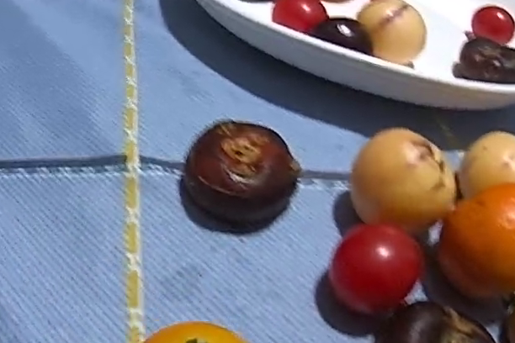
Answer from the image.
**If you number the objects in this photo along a horizontal line so that the dark brown fruit at (239, 176) gets a smaller number than the orange at (496, 240), do you start counting from the left or right?**
left

**To crop this photo so the dark brown fruit at (239, 176) stays in but the orange at (496, 240) is cut off, which side should I trim from, right or left?**
right

